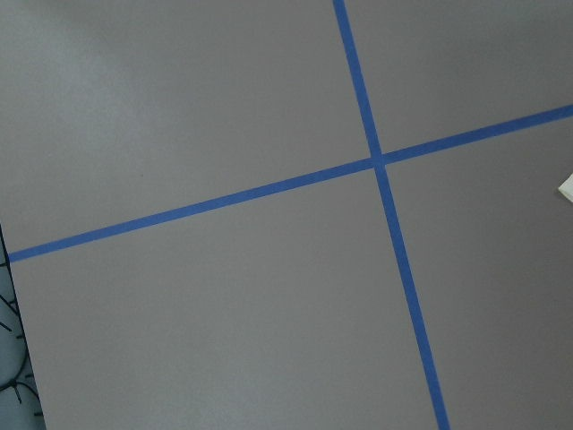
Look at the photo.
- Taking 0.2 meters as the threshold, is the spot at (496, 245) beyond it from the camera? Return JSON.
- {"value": true}
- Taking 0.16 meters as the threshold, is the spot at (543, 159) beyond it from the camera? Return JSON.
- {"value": true}
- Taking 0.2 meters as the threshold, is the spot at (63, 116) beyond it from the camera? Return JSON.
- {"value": true}
